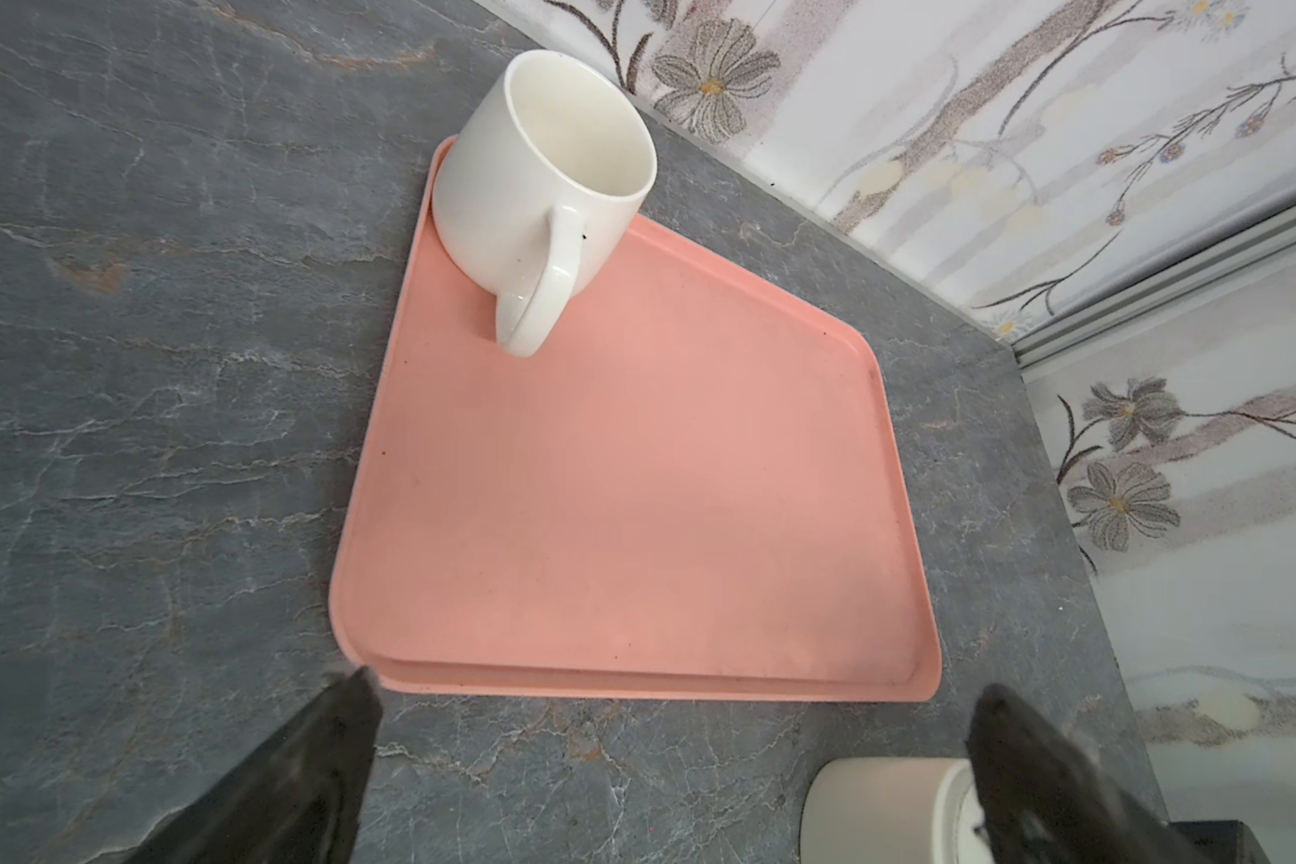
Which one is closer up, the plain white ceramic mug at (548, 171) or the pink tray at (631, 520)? plain white ceramic mug
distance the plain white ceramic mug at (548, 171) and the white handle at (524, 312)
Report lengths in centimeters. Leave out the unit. 5.8
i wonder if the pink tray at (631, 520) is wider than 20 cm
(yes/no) yes
